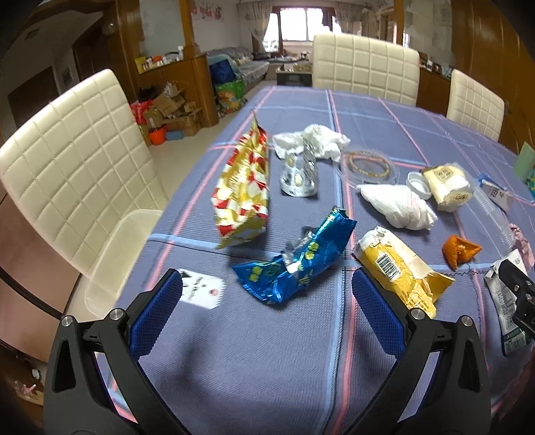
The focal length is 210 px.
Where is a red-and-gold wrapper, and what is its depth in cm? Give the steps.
Pixel: (240, 194)
Edges: (217, 182), (267, 182)
Size in pixels = 267 - 217 = 50 px
Actual size: about 4.8 cm
Depth = focal length * actual size / size in pixels = 210 * 4.8 / 50 = 20.2 cm
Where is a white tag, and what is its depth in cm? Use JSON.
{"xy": [203, 290], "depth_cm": 14.5}
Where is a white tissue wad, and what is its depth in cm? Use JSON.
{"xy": [404, 209], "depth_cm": 15.5}
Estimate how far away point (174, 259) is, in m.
0.16
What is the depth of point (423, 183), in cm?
19.8
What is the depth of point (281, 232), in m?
0.18
